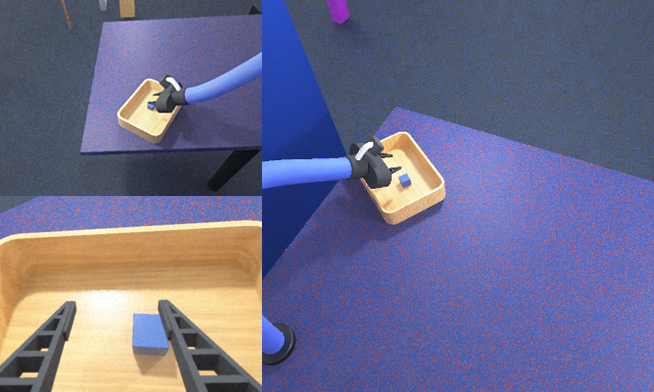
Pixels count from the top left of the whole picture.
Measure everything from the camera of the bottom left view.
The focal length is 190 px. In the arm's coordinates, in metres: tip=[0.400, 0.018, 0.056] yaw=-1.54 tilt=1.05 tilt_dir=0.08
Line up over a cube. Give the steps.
Cube: at (148, 335)
Where the gripper would land if it went straight down: (126, 343)
Gap right in the picture ≈ 0.018 m
Gap up in the picture ≈ -0.002 m
Picture right, in the arm's axes = (cos(yaw), sin(yaw)) = (cos(-1.54), sin(-1.54)) = (0.031, -1.000)
Picture up, in the arm's axes = (-sin(yaw), cos(yaw)) = (1.000, 0.031)
Move = gap right × picture right + gap up × picture up = 0.018 × (0.031, -1.000) + (-0.002) × (1.000, 0.031) = (-0.001, -0.018) m
New position = tip + move = (0.400, 0.018) + (-0.001, -0.018) = (0.399, 0.000) m
Length of the move = √((-0.001)² + (-0.018)²) = 0.018 m
Lined up before moving (within 0.02 m)? 0.018 < 0.02, so yes
